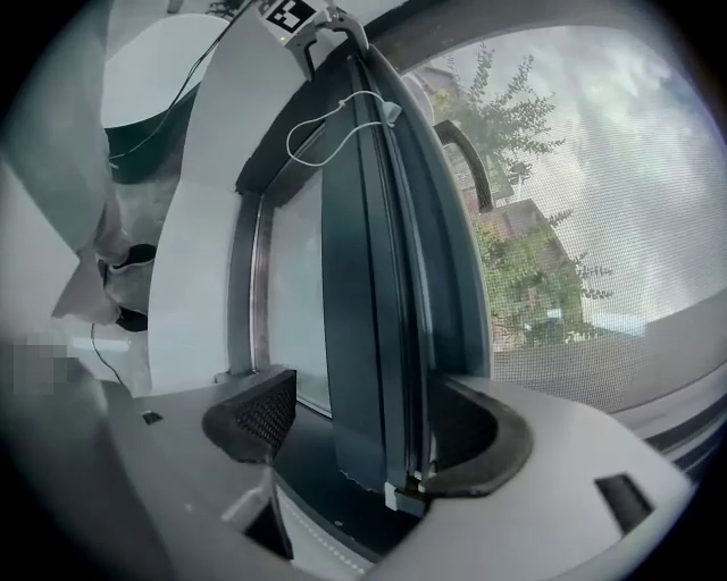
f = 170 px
Prompt: Check whether point (228,327) lies at a greater depth than point (358,240). Reply YES or NO.
Response: YES.

Prompt: How far apart, point to point, are point (344,334) and point (377,412) (centimetres)? Digits only.
Response: 6.7

Prompt: Camera-to-point (437,202) range (centimetres)? Digits only.
Response: 10.1

Prompt: So how far away from us is point (415,159) in this picture (centimetres)? Digits only.
Response: 11.1

Prompt: Depth estimate for point (435,165), please. Report lengths in centimetres. Digits only.
Response: 10.1

Prompt: What's the depth of point (344,334) in this frame (centimetres)? Digits only.
Response: 14.3

